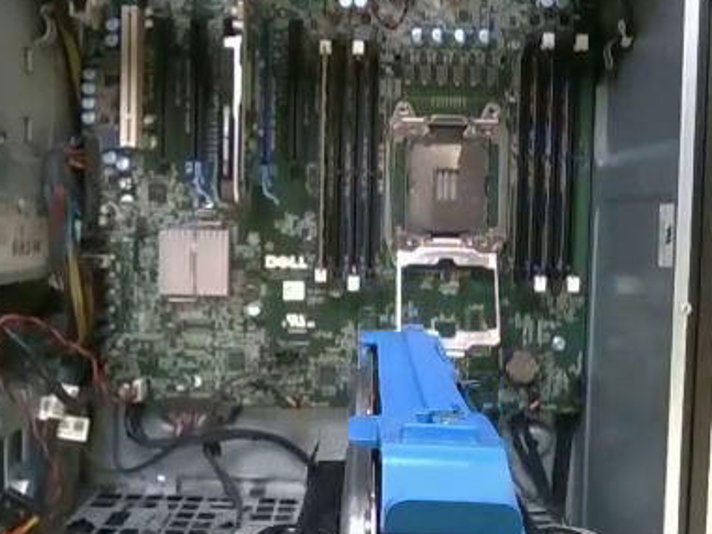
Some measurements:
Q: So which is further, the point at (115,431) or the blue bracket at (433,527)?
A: The point at (115,431)
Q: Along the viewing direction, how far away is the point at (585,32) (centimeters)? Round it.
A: Approximately 46 centimetres
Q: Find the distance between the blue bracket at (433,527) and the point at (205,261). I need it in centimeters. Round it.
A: Approximately 39 centimetres
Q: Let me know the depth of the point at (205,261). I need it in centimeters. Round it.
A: Approximately 47 centimetres
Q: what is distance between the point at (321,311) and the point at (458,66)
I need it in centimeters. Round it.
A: Approximately 18 centimetres
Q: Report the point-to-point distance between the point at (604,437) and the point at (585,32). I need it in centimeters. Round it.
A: Approximately 25 centimetres
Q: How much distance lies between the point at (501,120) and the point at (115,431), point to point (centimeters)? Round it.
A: Approximately 32 centimetres
